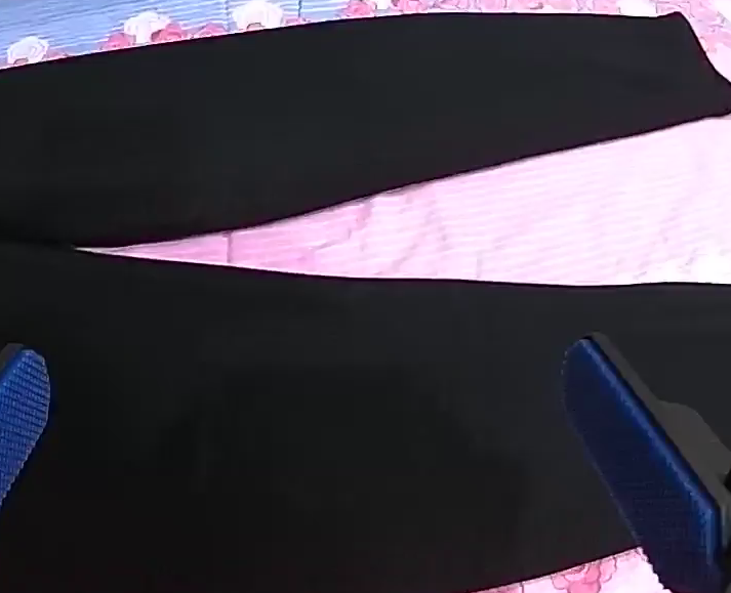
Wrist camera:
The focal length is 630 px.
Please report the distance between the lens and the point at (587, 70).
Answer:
406 millimeters.
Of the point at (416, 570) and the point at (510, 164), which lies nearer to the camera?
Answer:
The point at (416, 570).
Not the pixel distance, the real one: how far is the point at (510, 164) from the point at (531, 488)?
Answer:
196 millimeters.
